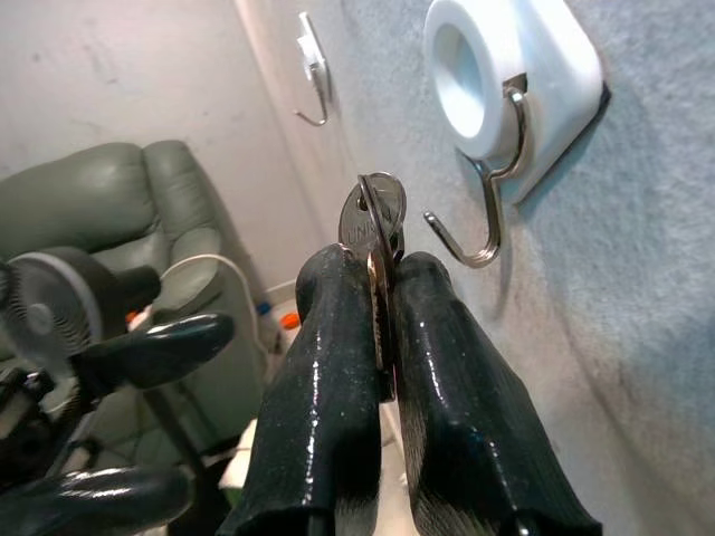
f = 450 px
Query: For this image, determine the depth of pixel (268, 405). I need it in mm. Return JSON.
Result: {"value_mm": 61}
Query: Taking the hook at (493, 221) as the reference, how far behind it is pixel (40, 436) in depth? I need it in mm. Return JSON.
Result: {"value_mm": 59}
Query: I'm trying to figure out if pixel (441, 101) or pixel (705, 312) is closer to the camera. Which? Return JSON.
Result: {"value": "pixel (705, 312)"}
